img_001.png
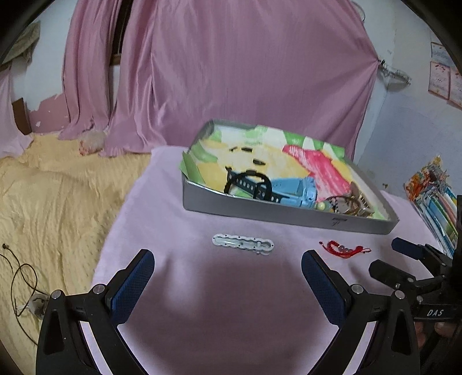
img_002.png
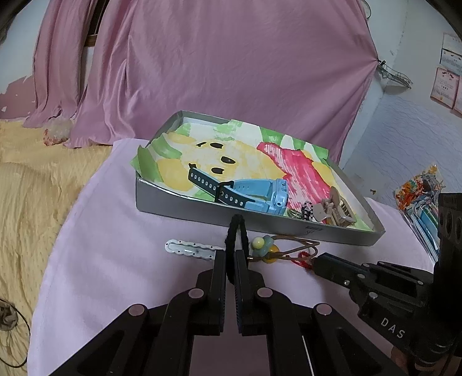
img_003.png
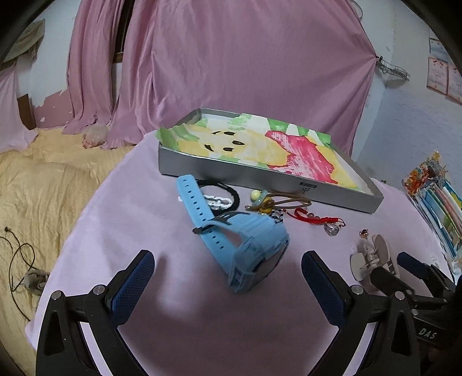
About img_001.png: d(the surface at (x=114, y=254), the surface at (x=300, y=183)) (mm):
217
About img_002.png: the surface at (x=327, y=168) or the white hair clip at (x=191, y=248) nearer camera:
white hair clip at (x=191, y=248)
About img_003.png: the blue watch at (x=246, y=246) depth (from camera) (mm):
93
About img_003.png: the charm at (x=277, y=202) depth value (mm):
195
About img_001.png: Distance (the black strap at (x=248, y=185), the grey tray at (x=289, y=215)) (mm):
62
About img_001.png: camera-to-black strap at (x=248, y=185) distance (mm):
213
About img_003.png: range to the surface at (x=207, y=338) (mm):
90
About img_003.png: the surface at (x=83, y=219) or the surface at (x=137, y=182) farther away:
surface at (x=137, y=182)
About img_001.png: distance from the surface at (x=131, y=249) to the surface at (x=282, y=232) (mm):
153
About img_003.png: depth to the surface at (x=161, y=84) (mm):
730
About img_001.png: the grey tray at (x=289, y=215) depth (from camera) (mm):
180
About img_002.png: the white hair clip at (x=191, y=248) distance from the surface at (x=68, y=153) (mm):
806
